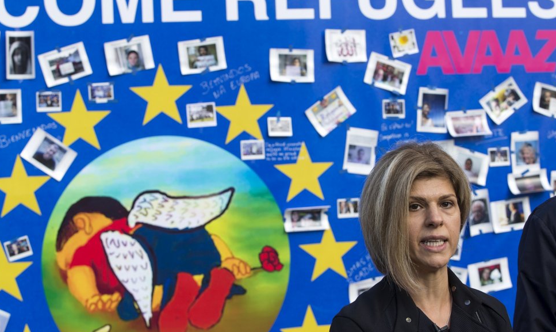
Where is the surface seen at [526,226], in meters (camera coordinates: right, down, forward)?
(0.66, 0.16, 1.60)

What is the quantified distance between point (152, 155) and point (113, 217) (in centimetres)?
28

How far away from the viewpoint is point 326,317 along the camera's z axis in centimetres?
239

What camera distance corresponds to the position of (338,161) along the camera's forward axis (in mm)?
2436

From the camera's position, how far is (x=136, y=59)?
2.35m

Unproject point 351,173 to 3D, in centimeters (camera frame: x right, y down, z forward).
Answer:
(29, 3, 244)

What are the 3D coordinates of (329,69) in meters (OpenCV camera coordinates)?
(0.21, -0.39, 2.44)

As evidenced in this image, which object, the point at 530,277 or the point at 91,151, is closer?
the point at 530,277

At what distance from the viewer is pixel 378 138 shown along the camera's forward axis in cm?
246

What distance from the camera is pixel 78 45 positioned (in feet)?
7.65

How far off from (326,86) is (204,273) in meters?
0.89

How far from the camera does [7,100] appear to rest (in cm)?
230

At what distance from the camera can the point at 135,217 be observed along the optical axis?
7.59 feet

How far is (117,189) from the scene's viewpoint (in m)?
2.32

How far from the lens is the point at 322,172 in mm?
2420

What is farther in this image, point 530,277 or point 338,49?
point 338,49

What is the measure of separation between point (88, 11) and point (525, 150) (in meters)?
1.86

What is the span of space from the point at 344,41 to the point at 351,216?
70 centimetres

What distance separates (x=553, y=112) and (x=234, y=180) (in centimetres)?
138

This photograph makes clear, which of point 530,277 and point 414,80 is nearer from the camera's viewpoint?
point 530,277

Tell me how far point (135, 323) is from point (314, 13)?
1.40 m
